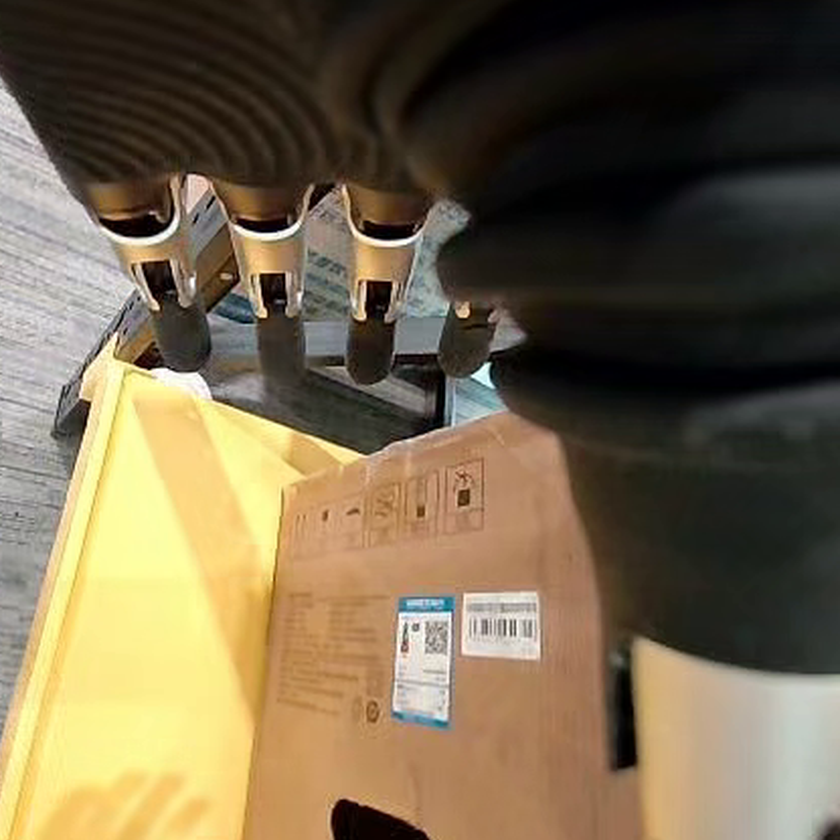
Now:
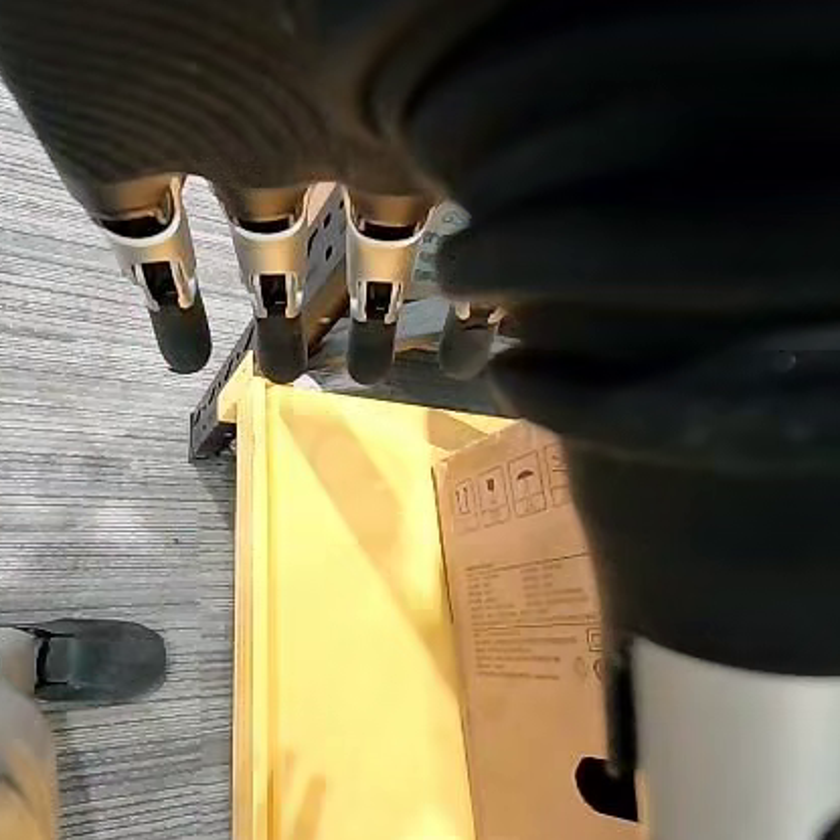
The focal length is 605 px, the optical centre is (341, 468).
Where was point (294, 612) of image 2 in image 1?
[97, 606]
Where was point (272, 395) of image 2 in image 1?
[129, 381]
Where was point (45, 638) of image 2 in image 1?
out of view
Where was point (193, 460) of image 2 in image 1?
[55, 434]
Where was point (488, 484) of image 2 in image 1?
[323, 515]
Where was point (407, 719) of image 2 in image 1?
[195, 734]
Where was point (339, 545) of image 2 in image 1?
[163, 547]
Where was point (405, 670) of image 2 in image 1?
[205, 685]
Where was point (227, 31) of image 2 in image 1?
on the gripper
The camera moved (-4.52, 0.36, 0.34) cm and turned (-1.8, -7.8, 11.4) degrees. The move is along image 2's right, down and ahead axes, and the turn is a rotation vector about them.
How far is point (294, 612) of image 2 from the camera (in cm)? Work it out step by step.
In image 1: (97, 606)
Lens distortion: small
Corrected for the turn = (97, 606) rotated by (1.8, 7.8, -11.4) degrees = (217, 616)
Disparity in x = 217 - 294 = -77 px
Pixels from centre = 217 - 341 = -124 px
Depth = (focal length · move right - pixels from centre · move ahead) / disparity = (605 · (-4.52) - (-124) · 0.34) / (-77) = (-2734.6 - (-42.16)) / (-77) = -2692.44 / (-77) = 35.0 cm
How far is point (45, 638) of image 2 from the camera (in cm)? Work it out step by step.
In image 1: out of view, so can't triangulate
Estimated depth ≈ 48.6 cm
